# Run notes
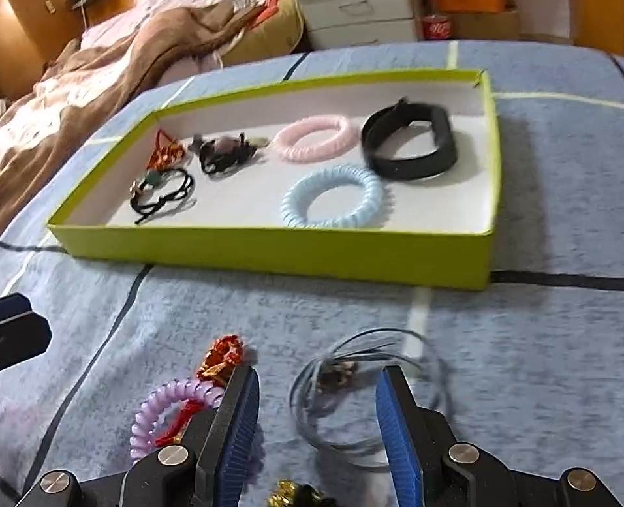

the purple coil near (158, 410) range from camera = 144 mm
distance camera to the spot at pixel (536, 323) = 134 mm
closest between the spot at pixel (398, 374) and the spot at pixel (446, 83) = The spot at pixel (398, 374)
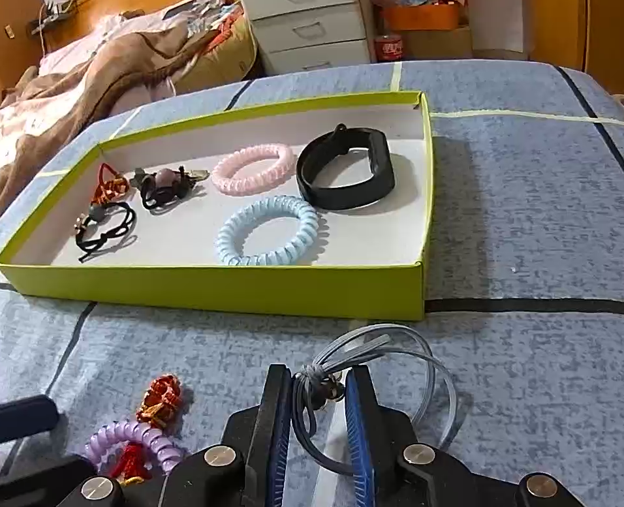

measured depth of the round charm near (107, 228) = 259 mm
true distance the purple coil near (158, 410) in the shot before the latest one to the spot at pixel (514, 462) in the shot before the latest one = 134 mm
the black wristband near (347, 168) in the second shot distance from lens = 236 mm
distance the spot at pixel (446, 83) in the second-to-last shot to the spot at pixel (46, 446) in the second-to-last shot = 309 mm
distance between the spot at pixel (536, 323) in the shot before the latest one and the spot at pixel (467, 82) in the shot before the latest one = 162 mm
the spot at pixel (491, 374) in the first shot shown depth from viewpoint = 128 mm
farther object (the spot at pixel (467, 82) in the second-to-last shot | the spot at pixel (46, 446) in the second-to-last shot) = The spot at pixel (467, 82) in the second-to-last shot
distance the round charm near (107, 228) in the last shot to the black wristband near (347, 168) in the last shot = 170 mm
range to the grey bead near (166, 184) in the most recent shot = 264 mm
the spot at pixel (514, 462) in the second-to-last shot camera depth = 105 mm
